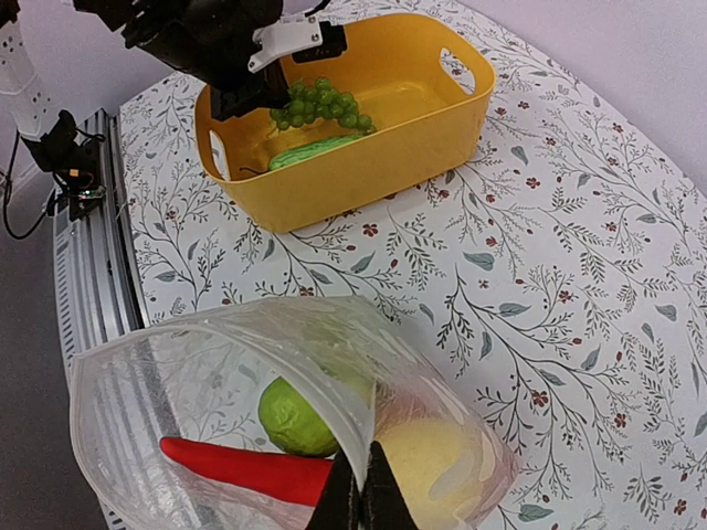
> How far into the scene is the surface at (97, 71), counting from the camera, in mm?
about 584 millimeters
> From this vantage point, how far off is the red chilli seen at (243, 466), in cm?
about 13.1 centimeters
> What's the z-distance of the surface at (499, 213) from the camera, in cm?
about 38.9 centimeters
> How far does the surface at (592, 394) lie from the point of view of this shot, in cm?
about 29.0 centimeters
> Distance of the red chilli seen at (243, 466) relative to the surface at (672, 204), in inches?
about 20.8 inches
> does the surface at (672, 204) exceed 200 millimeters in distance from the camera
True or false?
true
